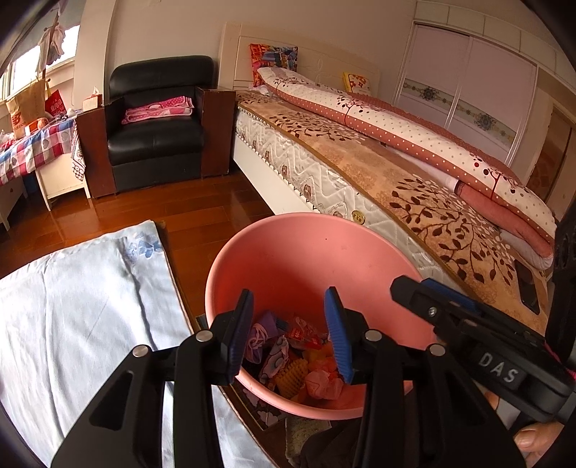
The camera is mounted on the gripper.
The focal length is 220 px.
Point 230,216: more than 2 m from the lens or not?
no
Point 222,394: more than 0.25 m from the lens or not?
no
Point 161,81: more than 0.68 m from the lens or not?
yes
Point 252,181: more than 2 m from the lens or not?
no
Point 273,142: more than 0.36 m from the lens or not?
yes
